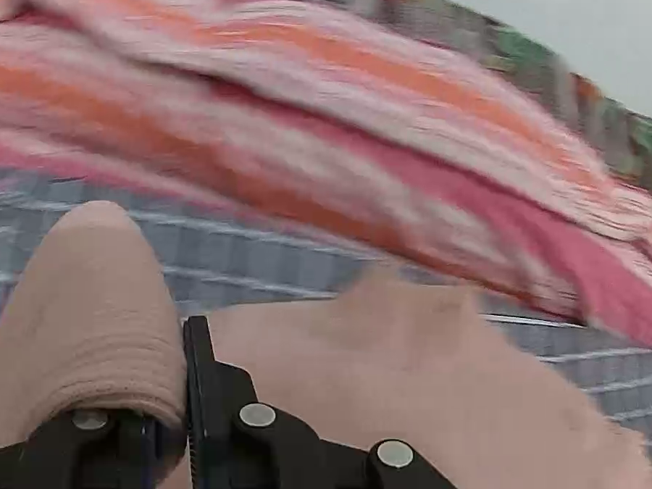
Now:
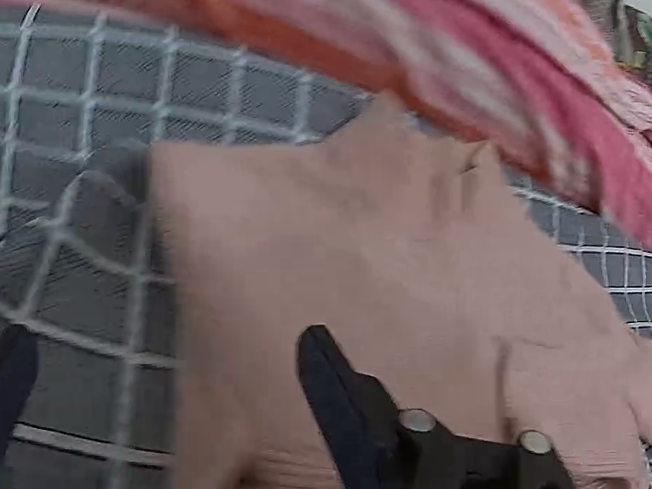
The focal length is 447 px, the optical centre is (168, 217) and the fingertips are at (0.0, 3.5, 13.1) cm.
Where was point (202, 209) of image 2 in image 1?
[225, 354]
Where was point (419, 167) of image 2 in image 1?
[405, 311]
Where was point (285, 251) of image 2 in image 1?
[290, 382]
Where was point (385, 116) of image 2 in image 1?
[376, 276]
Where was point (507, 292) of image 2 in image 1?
[484, 402]
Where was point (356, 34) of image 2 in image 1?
[360, 203]
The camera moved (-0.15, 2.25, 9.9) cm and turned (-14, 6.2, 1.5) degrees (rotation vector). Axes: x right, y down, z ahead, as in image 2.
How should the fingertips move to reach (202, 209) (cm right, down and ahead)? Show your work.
Match in image 1: (225, 354)
Lens distortion: too large to triangulate
Estimated depth ≈ 20.2 cm
Right of the camera = (x − centre x) × depth / focal length = (202 − 168) × 20.2 / 447 = 1.5 cm
Down from the camera = (y − centre y) × depth / focal length = (209 − 217) × 20.2 / 447 = -0.4 cm
Offset = (right, down, depth) − fingertips = (1.5, -0.4, 20.2) − (0.0, 3.5, 13.1) = (1.5, -3.9, 7.1) cm
Would closing now pinch that exact spot? no
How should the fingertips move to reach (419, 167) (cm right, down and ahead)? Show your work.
Match in image 1: (405, 311)
Lens distortion: noticeable, but triangulation still works here
Corrected for the turn = (405, 311) rotated by (14, -6.2, -1.5) degrees = (343, 193)
Shift in x = 343 − 419 = -76 px
Pixels from centre = 343 − 168 = 175 px
Depth = (focal length × move right − pixels from centre × move ahead) / shift = (447 × (-0.15) − 175 × 9.9) / (-76) = (-67.05 − 1732.5) / (-76) = -1799.55 / (-76) = 23.7 cm
Right of the camera ≈ 15.0 cm
Down from the camera ≈ -3.0 cm
Offset = (right, down, depth) − fingertips = (15.0, -3.0, 23.7) − (0.0, 3.5, 13.1) = (15.0, -6.5, 10.6) cm
Would closing now pinch that exact spot? no
